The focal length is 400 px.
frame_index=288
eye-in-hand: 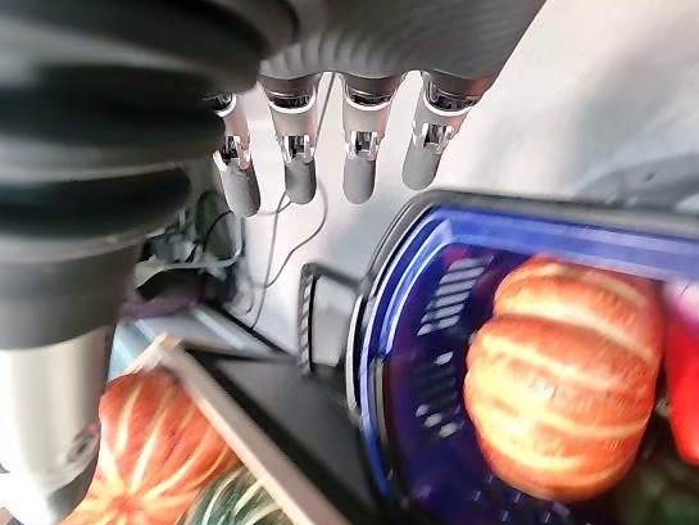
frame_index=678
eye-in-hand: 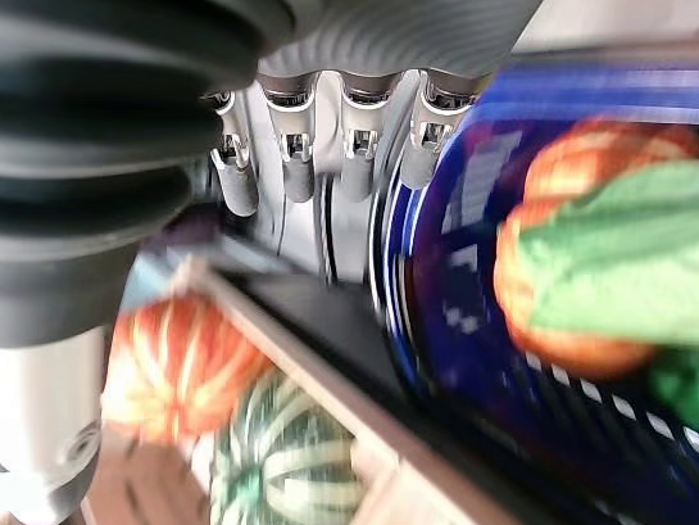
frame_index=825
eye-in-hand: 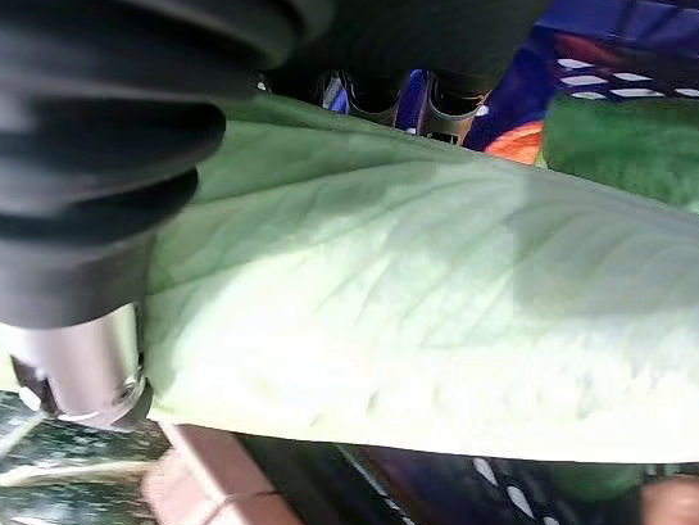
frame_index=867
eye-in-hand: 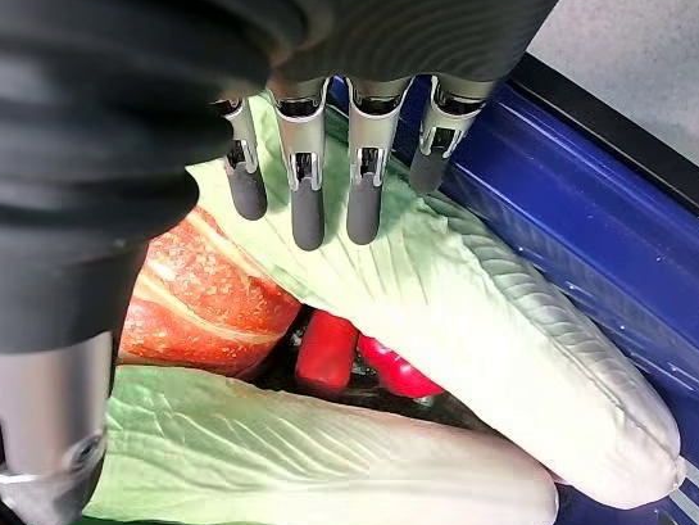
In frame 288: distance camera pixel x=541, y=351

13.0in.

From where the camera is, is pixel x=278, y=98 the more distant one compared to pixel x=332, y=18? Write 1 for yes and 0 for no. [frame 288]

1

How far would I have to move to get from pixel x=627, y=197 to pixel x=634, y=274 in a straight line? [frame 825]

0.9in.

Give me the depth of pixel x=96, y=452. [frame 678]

2.9in.

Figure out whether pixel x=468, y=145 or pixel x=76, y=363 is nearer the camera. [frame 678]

Pixel x=76, y=363.

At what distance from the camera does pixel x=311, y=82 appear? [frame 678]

4.4in.

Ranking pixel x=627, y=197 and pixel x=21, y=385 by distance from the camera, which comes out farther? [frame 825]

Pixel x=627, y=197.

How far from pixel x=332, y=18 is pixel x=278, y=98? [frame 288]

2.4in.

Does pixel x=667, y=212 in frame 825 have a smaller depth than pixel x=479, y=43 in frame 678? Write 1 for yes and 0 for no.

0

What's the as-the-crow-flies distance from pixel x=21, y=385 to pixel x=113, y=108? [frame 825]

2.3in.

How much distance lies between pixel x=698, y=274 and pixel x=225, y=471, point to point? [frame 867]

8.4in.

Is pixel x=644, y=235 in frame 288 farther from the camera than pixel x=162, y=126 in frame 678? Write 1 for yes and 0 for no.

1

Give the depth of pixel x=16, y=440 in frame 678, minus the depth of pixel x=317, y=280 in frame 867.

-4.5in.

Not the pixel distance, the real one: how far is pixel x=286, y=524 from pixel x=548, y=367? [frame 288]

10.5in.

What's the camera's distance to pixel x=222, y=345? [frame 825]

3.5in.

